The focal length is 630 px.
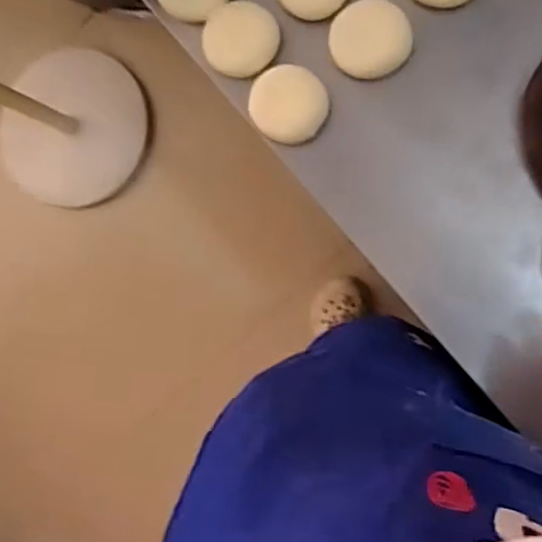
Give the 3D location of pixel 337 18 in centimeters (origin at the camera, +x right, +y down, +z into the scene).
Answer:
(5.5, -20.7, 51.5)

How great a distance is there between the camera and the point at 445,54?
50.4cm

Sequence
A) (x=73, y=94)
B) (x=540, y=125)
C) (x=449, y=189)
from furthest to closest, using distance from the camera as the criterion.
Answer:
(x=73, y=94), (x=449, y=189), (x=540, y=125)

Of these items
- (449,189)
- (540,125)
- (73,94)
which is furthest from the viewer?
(73,94)

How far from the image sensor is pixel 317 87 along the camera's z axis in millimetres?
518

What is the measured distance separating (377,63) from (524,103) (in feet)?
0.392

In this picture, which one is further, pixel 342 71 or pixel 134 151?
pixel 134 151

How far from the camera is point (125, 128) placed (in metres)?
1.371

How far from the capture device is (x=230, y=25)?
0.542 m

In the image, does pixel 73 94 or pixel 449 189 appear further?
pixel 73 94

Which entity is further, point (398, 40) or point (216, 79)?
point (216, 79)

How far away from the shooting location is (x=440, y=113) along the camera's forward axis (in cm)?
51.5

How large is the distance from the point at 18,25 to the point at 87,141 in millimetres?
531

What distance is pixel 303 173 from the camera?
543 millimetres

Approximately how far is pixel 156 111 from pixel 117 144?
0.378 ft

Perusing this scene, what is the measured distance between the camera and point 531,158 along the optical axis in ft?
1.583

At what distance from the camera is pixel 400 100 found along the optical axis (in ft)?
1.714

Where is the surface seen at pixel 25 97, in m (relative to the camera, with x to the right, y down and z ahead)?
(-0.489, -0.349, 1.293)

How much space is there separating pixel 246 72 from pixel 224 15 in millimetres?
50

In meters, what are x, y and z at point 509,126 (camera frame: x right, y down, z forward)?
(0.190, -0.116, 0.493)

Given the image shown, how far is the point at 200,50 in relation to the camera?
565 mm

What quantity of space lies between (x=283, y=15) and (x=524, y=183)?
0.244 metres

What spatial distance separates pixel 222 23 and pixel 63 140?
3.113 feet
